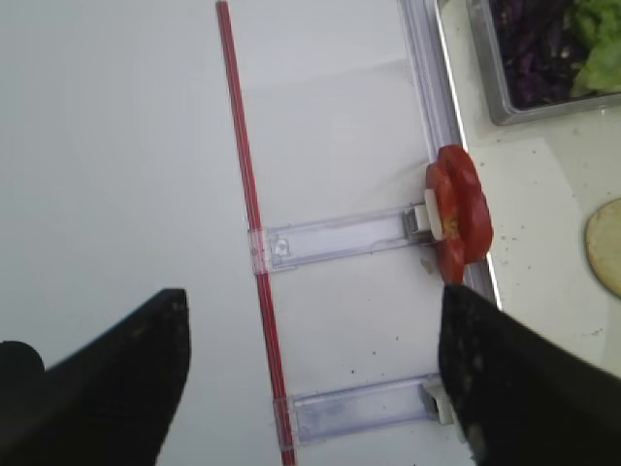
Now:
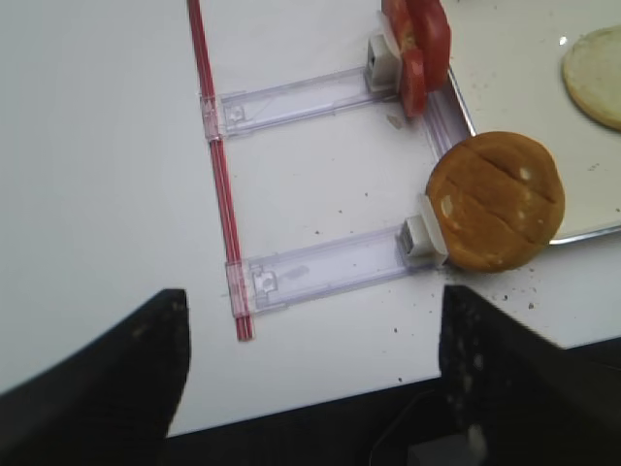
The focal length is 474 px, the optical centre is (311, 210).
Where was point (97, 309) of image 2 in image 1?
hidden
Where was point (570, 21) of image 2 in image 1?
[600, 178]
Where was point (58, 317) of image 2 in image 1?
hidden
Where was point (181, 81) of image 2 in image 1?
[229, 206]
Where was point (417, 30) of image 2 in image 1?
[462, 221]
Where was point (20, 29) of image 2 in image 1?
[63, 131]
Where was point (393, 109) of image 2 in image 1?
[427, 253]
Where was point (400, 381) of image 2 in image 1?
out of view
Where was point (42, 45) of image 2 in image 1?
[88, 152]
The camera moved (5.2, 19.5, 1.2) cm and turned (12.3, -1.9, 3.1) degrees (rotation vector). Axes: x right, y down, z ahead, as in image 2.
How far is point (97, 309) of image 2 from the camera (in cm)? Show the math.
In image 1: hidden, so can't triangulate
Estimated depth ≈ 33.4 cm
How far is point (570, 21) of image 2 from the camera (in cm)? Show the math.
In image 1: (600, 178)
Lens distortion: small
Corrected for the turn = (600, 178) rotated by (-12.3, 1.9, -3.1) degrees = (624, 264)
Parallax in y = 264 - 21 = 243 px
Pixels from centre = 264 - 210 = 54 px
Depth = (focal length * move down - pixels from centre * move ahead) / parallax = (474 * 19.5 - 54 * 1.2) / 243 = (9243 - 64.8) / 243 = 9178.2 / 243 = 37.8 cm
